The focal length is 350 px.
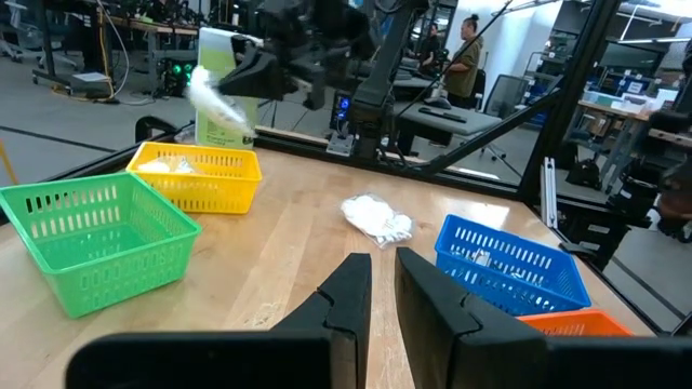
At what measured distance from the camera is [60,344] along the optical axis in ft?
0.837

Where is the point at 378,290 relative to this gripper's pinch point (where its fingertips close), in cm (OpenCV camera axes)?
(2.3, 8.2, 27.7)

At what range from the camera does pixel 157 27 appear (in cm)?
324.7

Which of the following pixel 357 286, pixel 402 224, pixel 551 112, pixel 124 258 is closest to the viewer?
pixel 357 286

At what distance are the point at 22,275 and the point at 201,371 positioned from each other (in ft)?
1.269

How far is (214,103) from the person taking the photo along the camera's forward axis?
18.25 inches

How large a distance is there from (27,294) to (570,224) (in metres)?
0.902

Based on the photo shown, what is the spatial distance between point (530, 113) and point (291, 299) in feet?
2.039

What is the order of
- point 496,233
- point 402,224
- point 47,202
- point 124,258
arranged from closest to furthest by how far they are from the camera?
point 124,258, point 47,202, point 496,233, point 402,224

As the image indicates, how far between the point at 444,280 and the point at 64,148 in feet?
9.535

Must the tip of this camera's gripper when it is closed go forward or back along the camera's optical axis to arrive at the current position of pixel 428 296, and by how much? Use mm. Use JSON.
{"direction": "back", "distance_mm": 36}

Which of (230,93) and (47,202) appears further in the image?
(230,93)

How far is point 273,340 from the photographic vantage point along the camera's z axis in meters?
0.036

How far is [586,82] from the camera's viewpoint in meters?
0.682

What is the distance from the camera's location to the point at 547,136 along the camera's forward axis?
72.6 cm

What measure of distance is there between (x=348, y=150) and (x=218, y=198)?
37.1cm

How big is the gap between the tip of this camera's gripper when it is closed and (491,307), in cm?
4.5

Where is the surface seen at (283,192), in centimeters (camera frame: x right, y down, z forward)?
(-10.5, -0.9, 56.3)

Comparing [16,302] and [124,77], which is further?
[124,77]

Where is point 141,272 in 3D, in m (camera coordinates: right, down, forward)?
(-0.175, 0.062, 0.292)

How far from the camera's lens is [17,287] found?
0.293 meters

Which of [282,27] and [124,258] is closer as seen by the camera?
[124,258]

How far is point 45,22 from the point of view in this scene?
318.7cm

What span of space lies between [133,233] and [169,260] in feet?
0.367

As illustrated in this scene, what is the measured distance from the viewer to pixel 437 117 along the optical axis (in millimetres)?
1176

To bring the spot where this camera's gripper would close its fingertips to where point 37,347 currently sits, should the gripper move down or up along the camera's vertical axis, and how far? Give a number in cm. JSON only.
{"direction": "down", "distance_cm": 8.8}

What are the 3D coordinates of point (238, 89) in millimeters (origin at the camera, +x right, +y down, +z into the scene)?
(-136, -135, 429)
